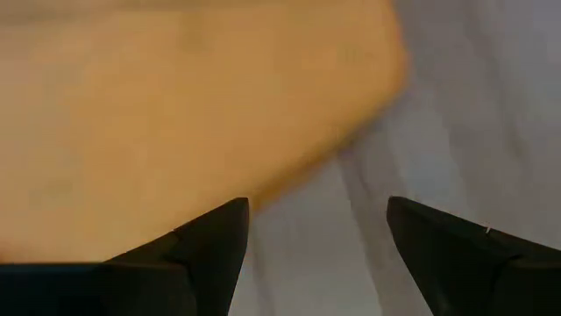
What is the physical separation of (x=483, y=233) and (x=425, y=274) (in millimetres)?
22

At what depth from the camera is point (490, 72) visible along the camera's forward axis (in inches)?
4.88

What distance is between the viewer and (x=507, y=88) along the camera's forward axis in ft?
0.397

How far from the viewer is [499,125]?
0.392 ft

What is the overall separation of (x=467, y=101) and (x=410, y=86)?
0.081ft

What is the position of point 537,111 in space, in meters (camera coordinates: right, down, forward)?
(0.107, -0.020, 0.117)

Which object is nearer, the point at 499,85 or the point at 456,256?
the point at 456,256

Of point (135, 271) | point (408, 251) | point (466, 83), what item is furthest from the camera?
point (466, 83)

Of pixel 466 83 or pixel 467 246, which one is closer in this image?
pixel 467 246

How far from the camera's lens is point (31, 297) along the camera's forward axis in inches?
1.34

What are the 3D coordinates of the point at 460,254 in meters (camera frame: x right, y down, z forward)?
(0.043, 0.023, 0.068)

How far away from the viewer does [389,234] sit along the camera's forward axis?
0.123 meters

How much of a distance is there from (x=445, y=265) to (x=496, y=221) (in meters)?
0.062

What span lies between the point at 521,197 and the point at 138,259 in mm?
138

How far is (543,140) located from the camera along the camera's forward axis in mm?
115

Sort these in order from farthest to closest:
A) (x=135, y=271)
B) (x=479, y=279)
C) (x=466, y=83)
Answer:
(x=466, y=83) > (x=479, y=279) > (x=135, y=271)

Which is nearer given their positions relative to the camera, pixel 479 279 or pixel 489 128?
pixel 479 279

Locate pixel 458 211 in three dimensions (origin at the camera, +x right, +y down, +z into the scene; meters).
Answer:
(0.074, 0.021, 0.119)

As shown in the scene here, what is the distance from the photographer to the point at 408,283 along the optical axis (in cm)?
11.9

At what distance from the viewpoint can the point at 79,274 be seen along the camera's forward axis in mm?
33

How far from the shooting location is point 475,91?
0.407 feet

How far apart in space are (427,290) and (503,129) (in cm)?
8.1

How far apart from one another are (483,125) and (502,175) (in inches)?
0.86
